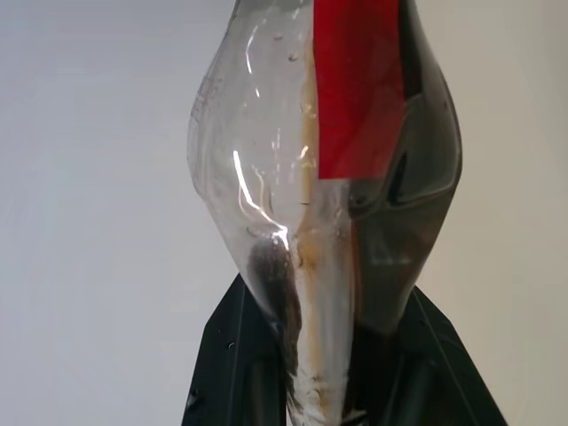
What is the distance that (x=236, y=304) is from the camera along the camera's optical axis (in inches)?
2.83

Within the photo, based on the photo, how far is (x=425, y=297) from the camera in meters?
0.077

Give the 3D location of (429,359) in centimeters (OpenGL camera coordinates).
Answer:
(2.6, -2.6, -6.2)

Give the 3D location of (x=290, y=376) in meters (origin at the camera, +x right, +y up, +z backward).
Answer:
(0.001, -0.031, -0.067)

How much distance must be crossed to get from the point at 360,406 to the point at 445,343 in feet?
0.066

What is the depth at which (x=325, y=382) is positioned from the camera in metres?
0.065

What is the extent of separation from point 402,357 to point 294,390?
22 mm

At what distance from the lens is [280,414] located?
60 millimetres

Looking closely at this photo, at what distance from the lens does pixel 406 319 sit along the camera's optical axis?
72 mm

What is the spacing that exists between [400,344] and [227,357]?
3.2 cm

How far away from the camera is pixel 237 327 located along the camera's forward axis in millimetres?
67

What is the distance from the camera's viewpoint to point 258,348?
0.205 ft

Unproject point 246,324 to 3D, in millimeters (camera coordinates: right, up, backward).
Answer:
(-7, -21, -67)

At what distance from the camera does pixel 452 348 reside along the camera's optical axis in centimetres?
6.5

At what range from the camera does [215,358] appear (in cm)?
6.1

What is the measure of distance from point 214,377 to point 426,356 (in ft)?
0.124
